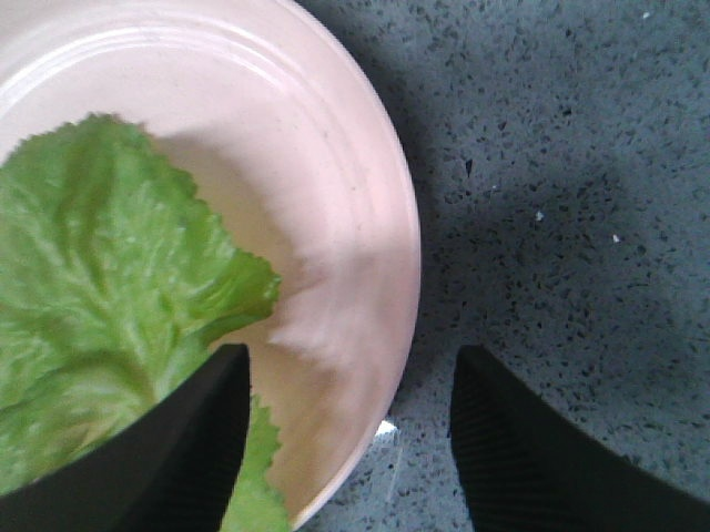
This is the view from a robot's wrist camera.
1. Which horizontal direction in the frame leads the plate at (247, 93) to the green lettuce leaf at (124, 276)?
left
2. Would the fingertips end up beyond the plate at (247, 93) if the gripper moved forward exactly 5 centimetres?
No
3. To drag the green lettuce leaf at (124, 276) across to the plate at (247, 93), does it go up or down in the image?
up
